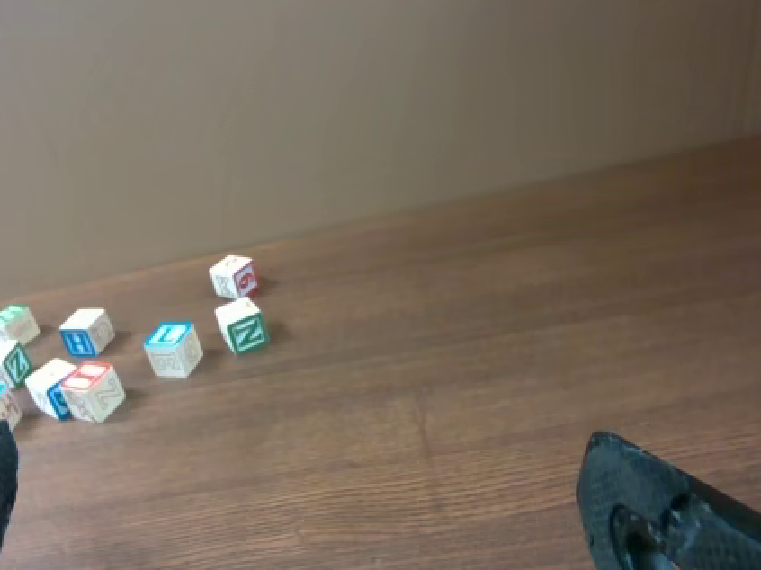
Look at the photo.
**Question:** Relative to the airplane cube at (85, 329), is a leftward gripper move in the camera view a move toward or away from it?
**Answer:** toward

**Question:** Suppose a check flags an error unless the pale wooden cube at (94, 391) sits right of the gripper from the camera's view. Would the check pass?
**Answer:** no

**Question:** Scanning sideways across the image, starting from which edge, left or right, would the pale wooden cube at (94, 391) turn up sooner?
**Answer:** left

